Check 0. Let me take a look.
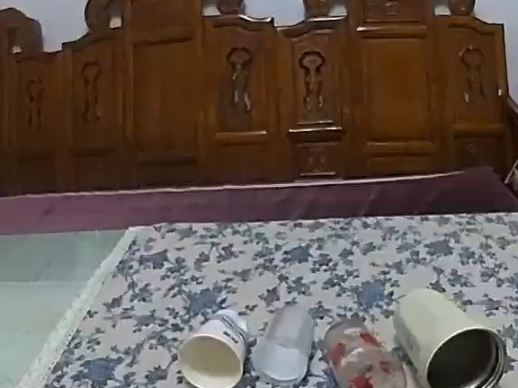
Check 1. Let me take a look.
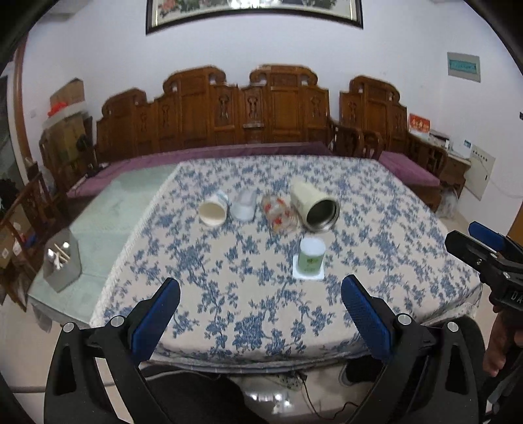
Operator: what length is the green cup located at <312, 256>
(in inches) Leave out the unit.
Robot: 2.9
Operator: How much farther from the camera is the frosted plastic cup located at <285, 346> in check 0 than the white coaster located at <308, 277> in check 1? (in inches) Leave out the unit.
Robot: 8.3
